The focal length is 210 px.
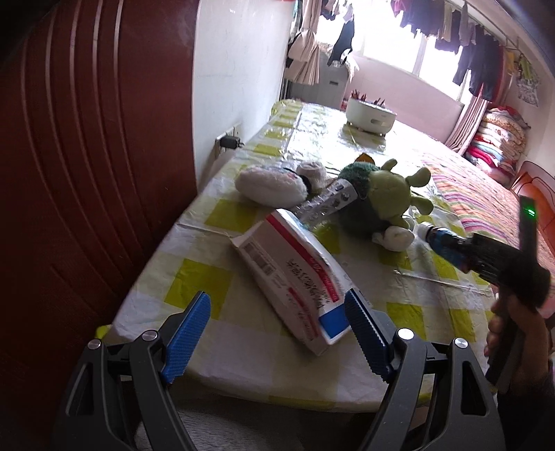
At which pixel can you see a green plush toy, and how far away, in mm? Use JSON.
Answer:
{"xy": [381, 194], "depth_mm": 225}

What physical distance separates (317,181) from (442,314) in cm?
25.8

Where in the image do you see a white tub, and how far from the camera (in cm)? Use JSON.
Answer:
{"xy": [371, 116], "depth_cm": 65.8}

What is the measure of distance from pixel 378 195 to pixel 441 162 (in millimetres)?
866

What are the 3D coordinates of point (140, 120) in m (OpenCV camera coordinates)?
(-0.148, -0.123, 0.169)

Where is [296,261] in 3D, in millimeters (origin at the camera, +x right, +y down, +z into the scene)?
(16, 22, 182)

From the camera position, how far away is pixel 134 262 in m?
0.23

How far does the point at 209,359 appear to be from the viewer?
0.14 metres

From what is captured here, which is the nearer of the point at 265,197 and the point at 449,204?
the point at 265,197

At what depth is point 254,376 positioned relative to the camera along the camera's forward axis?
0.462 feet

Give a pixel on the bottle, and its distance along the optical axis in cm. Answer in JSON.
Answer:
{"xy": [441, 239], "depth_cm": 22.4}

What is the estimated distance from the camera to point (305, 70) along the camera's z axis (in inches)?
54.45

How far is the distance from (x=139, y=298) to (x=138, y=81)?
0.716 ft

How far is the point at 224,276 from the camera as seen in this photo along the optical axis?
20.2 cm

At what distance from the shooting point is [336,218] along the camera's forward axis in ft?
0.96

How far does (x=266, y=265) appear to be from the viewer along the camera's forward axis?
190 millimetres

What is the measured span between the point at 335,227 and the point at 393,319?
142mm

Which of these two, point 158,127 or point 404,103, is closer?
point 158,127

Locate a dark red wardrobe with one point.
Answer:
(86,173)

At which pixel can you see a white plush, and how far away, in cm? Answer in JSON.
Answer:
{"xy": [271, 183], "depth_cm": 25.2}

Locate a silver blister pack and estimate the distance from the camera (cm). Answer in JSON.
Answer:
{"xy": [323, 205], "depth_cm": 23.8}

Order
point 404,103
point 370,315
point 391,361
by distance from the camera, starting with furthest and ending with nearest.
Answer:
point 404,103, point 370,315, point 391,361

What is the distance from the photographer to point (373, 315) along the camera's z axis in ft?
0.28
